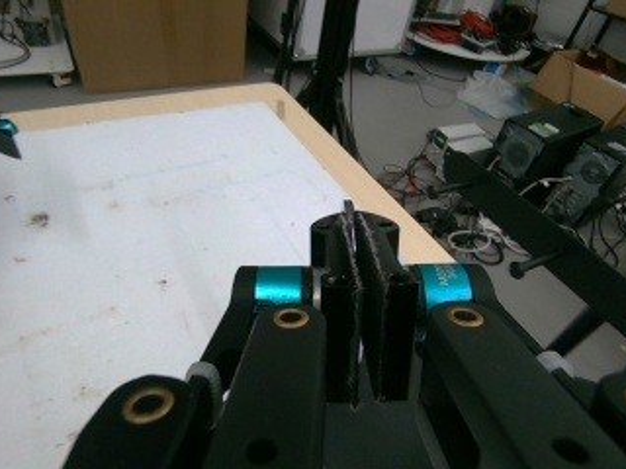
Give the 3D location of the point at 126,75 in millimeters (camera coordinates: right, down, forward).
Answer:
(-814, -695, 1831)

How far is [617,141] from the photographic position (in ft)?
4.886

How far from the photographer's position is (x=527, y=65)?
9.185 ft

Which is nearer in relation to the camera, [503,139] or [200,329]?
[200,329]

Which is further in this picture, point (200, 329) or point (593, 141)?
point (593, 141)

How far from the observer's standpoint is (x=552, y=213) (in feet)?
5.419

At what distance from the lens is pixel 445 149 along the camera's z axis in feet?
5.613

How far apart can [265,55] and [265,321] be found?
2488mm

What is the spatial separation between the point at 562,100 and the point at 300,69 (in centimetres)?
139.3

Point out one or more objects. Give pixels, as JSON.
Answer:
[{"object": "toy", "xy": [347, 217]}]

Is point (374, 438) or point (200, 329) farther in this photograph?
point (200, 329)

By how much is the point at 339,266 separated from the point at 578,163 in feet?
5.621

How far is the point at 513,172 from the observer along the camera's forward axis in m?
1.511

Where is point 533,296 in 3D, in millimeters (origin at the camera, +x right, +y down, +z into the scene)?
(716, 201, 1388)

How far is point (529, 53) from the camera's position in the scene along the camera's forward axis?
2683 mm

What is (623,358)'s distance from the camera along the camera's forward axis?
1.259 meters

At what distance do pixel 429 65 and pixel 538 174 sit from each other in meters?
1.434

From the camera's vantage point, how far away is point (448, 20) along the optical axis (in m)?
2.614
